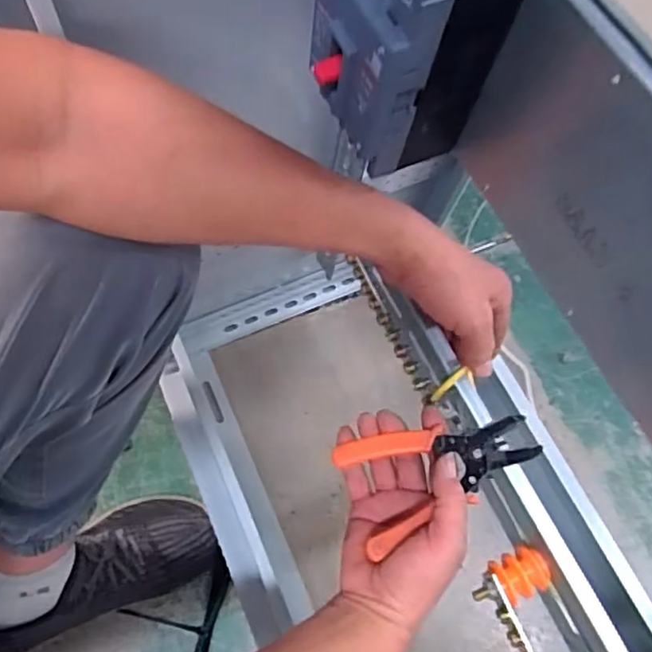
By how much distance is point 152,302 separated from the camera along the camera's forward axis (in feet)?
1.20

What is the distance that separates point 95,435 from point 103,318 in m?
0.13

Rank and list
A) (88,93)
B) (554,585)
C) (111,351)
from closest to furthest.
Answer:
(88,93), (111,351), (554,585)

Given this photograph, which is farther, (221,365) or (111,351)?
(221,365)

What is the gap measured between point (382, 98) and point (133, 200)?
138 millimetres

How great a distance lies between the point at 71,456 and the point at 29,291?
0.16m

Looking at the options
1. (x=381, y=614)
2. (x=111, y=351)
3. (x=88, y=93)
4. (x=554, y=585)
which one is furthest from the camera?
(x=554, y=585)

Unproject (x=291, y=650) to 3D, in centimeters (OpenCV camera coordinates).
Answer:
(-2.4, 20.7, 40.5)

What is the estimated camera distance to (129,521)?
692 millimetres

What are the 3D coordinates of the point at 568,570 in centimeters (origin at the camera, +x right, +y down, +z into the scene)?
(18.1, 18.3, 49.2)

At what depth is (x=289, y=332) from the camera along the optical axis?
833 millimetres

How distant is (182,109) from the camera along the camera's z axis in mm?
304

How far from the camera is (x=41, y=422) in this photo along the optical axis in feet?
1.23

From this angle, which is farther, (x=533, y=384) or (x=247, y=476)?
(x=533, y=384)

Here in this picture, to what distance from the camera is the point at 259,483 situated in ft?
2.49

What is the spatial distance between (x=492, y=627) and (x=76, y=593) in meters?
0.46

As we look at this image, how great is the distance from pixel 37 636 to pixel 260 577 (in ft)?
0.83

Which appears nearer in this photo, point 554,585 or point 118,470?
point 554,585

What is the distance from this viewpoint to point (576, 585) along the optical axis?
1.607 ft

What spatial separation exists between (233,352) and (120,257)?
18.75 inches

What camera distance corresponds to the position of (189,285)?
39.9cm

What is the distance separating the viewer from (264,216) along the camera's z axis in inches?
13.85

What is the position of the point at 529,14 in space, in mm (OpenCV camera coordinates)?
(97, -151, 292)
